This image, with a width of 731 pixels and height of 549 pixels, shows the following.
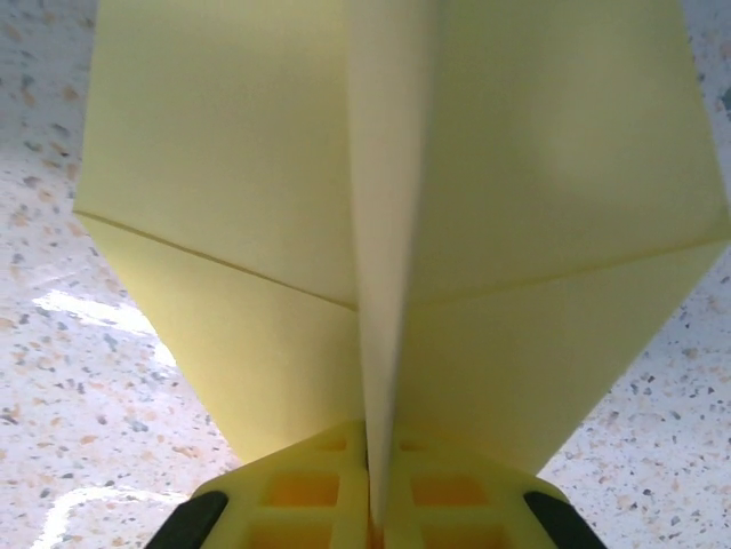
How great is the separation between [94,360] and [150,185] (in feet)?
0.145

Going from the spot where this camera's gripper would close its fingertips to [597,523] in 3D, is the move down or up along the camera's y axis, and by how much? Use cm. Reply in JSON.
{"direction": "down", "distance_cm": 3.4}

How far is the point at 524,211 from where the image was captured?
0.304 ft

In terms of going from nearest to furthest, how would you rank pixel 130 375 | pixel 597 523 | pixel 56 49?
pixel 56 49, pixel 130 375, pixel 597 523

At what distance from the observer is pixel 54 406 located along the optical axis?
10.4 cm

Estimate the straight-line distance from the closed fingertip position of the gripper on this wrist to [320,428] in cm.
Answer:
1.4

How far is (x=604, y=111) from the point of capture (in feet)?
0.289

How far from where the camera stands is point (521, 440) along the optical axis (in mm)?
107

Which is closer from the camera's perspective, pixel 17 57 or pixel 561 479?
pixel 17 57

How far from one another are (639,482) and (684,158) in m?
0.085

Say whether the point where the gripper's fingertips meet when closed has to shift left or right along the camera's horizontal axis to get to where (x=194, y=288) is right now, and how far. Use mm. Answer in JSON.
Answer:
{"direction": "left", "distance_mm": 37}

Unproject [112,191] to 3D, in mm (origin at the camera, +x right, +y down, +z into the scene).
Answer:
(-50, -17, 88)

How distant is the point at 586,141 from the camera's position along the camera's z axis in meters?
0.089

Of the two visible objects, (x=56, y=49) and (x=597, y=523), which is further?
(x=597, y=523)

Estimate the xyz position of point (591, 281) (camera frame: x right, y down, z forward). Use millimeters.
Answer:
(49, 1, 97)

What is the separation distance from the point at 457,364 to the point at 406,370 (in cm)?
1.2

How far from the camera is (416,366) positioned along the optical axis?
0.100 m

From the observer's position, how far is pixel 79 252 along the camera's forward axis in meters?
0.094

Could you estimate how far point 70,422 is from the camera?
4.16 inches

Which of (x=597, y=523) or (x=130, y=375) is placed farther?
(x=597, y=523)

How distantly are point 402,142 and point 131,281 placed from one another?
0.064m

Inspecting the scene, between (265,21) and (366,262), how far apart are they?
0.049 metres

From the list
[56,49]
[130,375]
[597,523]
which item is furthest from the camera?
[597,523]

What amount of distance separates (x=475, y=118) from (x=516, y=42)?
0.050 ft

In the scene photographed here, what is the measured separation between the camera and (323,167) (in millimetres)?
88

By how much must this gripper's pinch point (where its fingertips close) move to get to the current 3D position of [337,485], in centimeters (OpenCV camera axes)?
(-0.6, -0.3, -2.6)

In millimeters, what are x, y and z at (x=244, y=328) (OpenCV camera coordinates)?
(-26, 11, 95)
